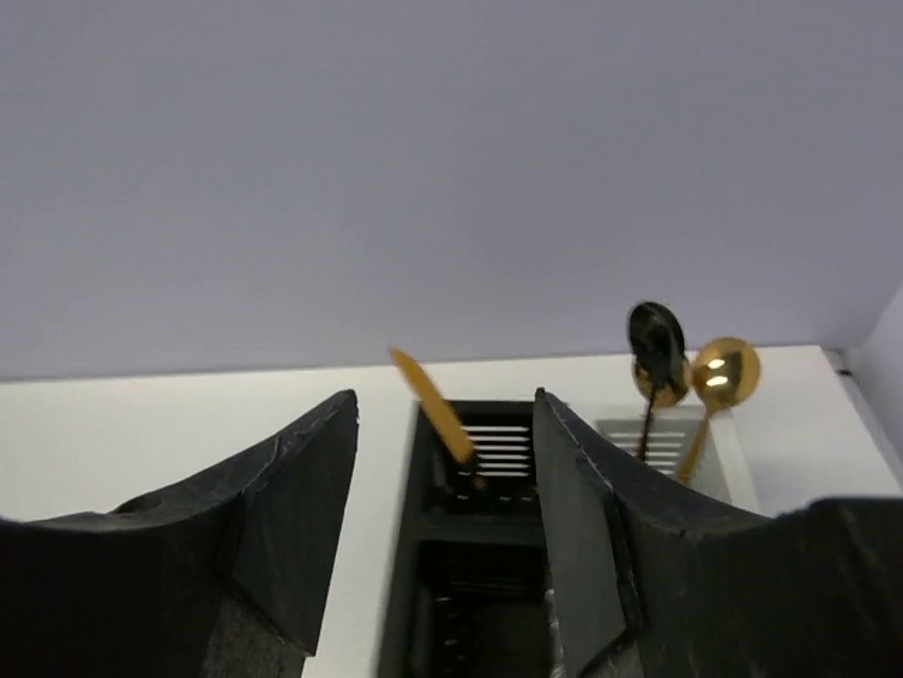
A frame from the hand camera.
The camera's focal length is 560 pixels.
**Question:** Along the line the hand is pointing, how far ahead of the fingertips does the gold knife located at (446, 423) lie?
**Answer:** 10.5 cm

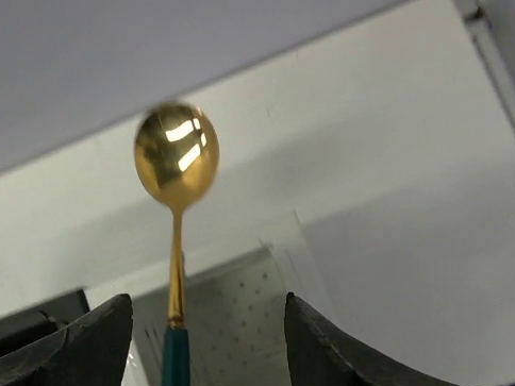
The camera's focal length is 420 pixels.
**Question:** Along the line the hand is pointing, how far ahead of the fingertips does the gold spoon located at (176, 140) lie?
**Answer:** 7.8 cm

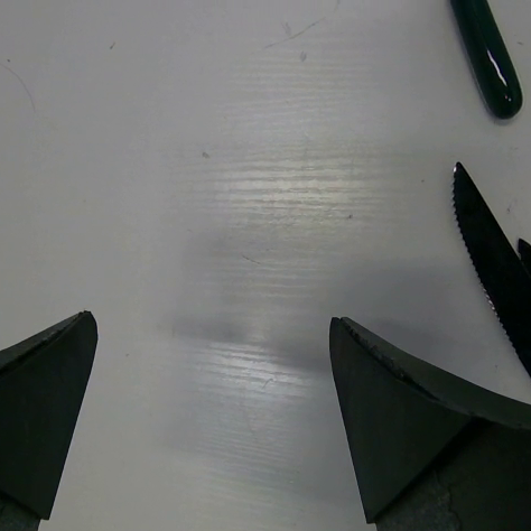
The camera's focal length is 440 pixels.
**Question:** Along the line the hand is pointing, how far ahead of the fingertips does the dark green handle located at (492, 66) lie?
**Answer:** 9.9 cm

